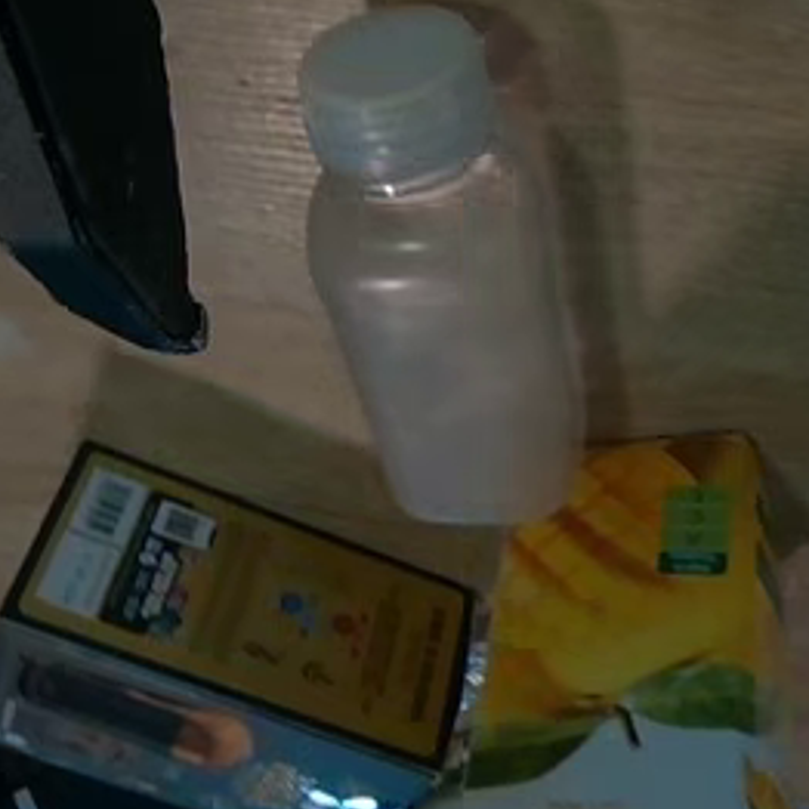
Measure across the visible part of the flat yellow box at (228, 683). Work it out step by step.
Physical size ≈ 10.7 cm
Opposite edges: (181, 803), (293, 519)
Apparent size = √((293 - 181)² + (803 - 519)²) = 305 px
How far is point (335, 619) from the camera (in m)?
0.410
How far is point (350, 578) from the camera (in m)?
0.420
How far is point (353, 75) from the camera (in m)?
0.249
